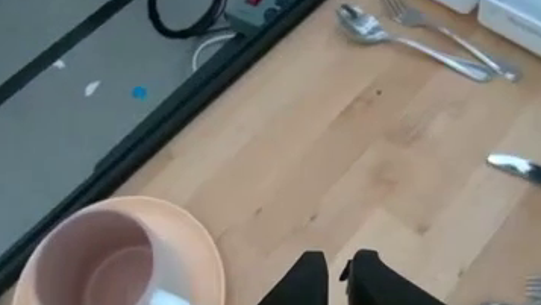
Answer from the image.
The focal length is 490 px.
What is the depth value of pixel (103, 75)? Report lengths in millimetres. Approximately 1710 millimetres.
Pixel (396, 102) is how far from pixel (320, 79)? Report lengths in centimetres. Straight line: 8.3 centimetres.
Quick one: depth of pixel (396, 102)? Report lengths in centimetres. Maybe 50.3 centimetres.
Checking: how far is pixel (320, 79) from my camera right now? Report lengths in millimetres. About 528 millimetres.
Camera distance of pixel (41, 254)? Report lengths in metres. About 0.373 metres from the camera.
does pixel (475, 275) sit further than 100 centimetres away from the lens no
